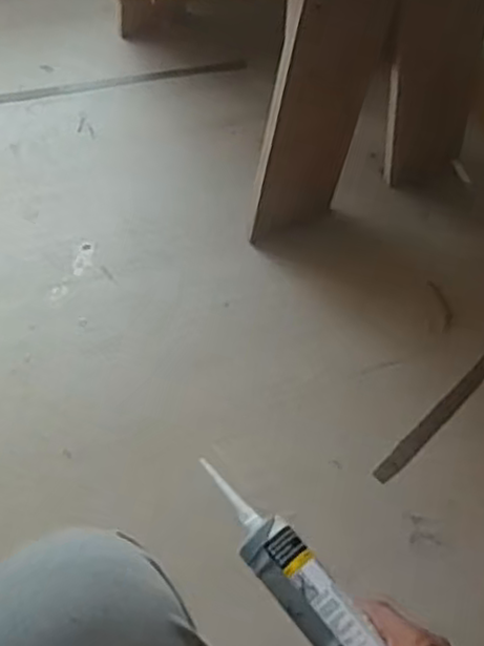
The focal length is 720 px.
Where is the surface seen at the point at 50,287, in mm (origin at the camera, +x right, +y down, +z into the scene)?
(-279, -54, 1049)

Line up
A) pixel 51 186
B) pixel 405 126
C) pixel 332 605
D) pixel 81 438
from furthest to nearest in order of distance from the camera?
pixel 51 186 → pixel 405 126 → pixel 81 438 → pixel 332 605

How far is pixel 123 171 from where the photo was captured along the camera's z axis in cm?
116.0

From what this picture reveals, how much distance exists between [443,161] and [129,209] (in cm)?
50.6

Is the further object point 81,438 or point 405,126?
point 405,126

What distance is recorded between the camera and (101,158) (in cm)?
117.8

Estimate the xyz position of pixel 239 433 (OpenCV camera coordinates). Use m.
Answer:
(-0.003, 0.140, 0.955)

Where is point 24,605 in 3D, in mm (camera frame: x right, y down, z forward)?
(-112, 143, 387)

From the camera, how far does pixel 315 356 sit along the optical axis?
0.99 metres

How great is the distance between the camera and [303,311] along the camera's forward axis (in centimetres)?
102.7

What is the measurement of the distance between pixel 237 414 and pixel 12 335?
330mm

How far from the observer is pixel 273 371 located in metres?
0.99

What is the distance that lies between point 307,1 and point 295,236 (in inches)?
15.22

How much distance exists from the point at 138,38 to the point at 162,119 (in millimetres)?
243

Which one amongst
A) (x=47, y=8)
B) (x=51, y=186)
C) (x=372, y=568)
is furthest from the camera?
(x=47, y=8)

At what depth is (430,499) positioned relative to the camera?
880 mm

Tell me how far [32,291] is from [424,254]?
57.7 centimetres

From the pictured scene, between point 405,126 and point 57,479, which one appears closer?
point 57,479

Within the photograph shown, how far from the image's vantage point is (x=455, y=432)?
3.039 ft

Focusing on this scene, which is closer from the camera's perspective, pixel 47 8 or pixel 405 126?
pixel 405 126

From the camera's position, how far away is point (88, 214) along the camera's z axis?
3.669 feet

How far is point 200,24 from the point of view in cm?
132.9

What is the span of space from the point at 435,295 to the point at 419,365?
115 millimetres
